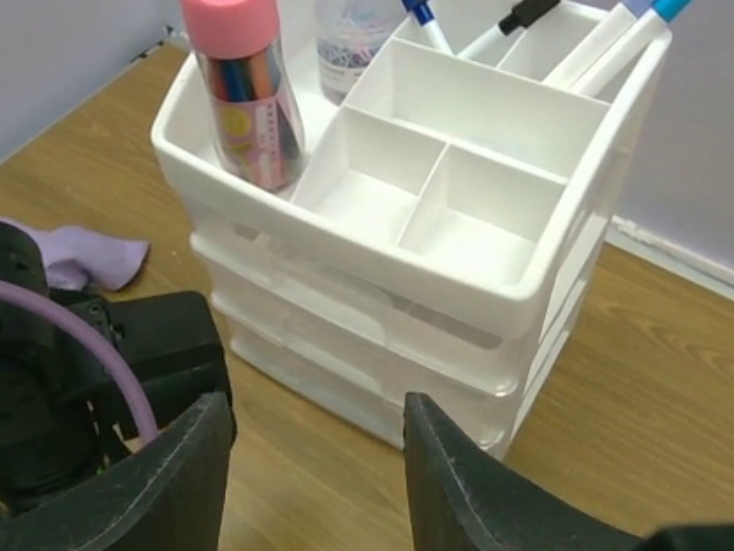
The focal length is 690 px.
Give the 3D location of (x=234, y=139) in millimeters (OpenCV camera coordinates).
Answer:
(-68, -70, 359)

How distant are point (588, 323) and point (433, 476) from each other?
50.4 cm

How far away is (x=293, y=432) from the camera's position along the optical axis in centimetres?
52.4

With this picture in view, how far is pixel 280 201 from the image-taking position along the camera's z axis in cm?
36.1

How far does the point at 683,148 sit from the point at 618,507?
0.937 ft

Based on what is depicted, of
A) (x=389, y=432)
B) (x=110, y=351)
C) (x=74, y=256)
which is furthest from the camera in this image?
(x=74, y=256)

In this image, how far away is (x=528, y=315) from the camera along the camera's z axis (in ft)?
1.065

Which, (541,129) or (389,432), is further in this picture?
(389,432)

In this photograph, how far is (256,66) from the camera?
0.326 meters

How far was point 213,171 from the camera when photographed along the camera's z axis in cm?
37.4

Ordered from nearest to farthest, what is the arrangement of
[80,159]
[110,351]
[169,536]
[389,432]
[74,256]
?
[169,536] → [110,351] → [389,432] → [74,256] → [80,159]

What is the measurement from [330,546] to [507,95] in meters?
0.315

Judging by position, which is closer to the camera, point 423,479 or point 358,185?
point 423,479

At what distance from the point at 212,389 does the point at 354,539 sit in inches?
7.56

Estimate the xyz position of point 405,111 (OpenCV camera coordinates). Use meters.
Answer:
(0.022, -0.096, 0.414)

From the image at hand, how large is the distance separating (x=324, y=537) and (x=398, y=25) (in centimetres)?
33.6

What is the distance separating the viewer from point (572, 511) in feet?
0.274

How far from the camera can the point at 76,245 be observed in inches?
23.72

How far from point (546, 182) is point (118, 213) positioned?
477 mm

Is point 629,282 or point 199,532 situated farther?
point 629,282

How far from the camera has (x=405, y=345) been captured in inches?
15.75

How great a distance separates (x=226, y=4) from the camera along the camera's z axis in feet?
0.968

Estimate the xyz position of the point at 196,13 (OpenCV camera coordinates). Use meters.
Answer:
(-0.074, -0.113, 0.302)
